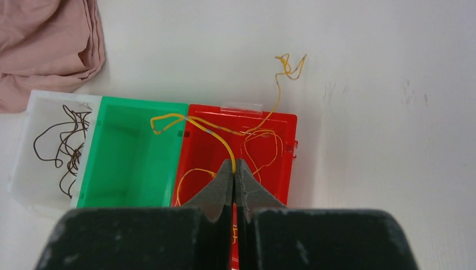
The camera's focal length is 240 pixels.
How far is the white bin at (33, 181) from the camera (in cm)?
34.5
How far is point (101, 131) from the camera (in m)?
0.30
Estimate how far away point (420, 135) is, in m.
0.28
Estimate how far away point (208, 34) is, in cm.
37.4
